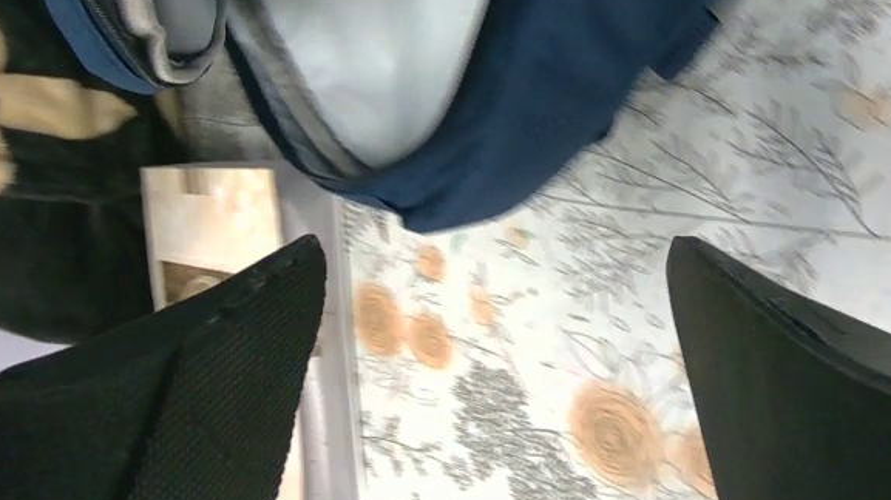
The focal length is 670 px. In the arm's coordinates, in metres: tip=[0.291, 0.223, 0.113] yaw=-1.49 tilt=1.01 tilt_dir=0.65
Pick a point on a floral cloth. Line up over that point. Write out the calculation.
Floral cloth: pixel (768, 179)
Going straight down, the gripper lands at: (707, 203)
Error right in the picture ≈ 0.021 m
Error up in the picture ≈ 0.009 m
Picture right, in the arm's axes = (cos(yaw), sin(yaw)) = (cos(-1.49), sin(-1.49)) = (0.081, -0.997)
Picture up, in the arm's axes = (-sin(yaw), cos(yaw)) = (0.997, 0.081)
Move = error right · picture right + error up · picture up = 0.021 · (0.081, -0.997) + 0.009 · (0.997, 0.081) = (0.011, -0.020) m
Target = tip + move = (0.291, 0.223) + (0.011, -0.020) = (0.302, 0.203) m
Length of the move = √(0.011² + (-0.020)²) = 0.023 m
Already lined up (within 0.02 m)? 0.023 ≥ 0.02, so no
